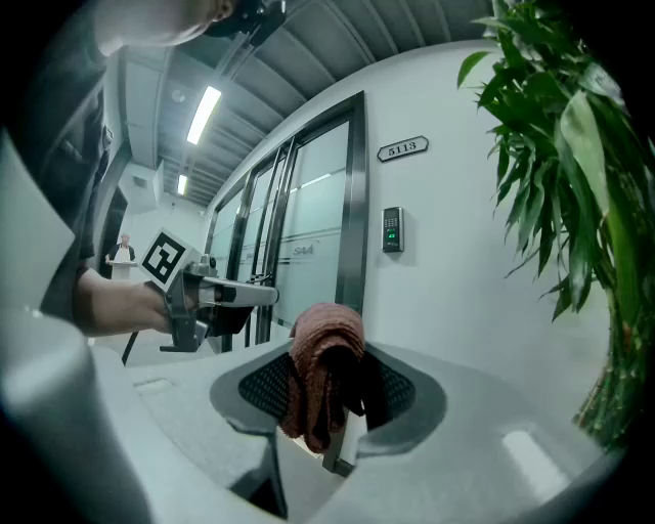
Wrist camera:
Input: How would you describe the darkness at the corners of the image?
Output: Black vignetting from a fisheye lens.
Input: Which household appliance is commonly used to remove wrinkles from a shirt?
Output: A clothes iron.
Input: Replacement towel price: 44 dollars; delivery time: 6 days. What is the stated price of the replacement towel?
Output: The stated price of the replacement towel is 44 dollars.
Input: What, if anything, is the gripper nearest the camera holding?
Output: The gripper is holding a reddish-brown cloth.
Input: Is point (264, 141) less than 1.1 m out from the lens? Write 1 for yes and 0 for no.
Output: 0
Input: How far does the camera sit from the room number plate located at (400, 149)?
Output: 0.635 m
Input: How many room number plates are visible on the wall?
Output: One number plate.
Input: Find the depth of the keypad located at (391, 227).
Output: 0.588 m
